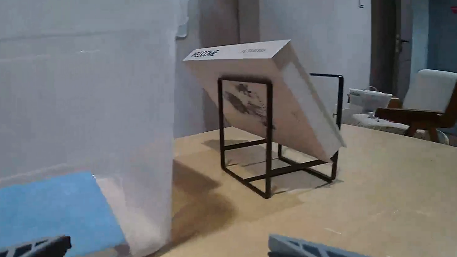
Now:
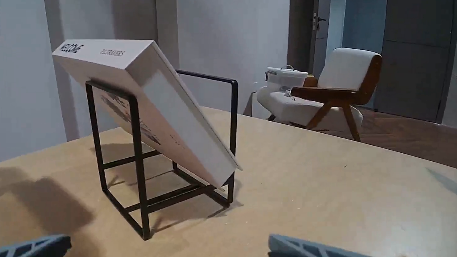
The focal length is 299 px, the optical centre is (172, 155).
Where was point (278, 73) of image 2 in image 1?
[361, 94]
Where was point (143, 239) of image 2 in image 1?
[264, 198]
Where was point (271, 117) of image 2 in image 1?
hidden
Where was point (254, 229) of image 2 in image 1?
[356, 197]
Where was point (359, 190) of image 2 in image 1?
[443, 177]
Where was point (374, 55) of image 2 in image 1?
out of view
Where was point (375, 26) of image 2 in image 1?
out of view
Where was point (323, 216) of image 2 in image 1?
[413, 191]
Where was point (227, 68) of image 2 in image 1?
hidden
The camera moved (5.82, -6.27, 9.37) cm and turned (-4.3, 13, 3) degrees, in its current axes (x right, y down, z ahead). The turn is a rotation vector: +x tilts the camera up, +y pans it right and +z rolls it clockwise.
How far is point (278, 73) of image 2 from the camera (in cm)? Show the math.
Match in image 1: (361, 94)
Lens distortion: too large to triangulate
Depth by eye ≈ 235.6 cm
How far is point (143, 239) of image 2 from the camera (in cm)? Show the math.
Match in image 1: (264, 198)
Lens distortion: small
Without the rotation = (264, 198) rotated by (4.3, -13, -3) degrees = (194, 171)
Disparity in y = 171 - 239 = -68 px
Pixels from centre = 171 - 155 = 16 px
Depth = (focal length × move down - pixels from centre × move ahead) / disparity = (299 × (-6.27) - 16 × 9.37) / (-68) = (-1874.73 - 149.92) / (-68) = -2024.65 / (-68) = 29.8 cm
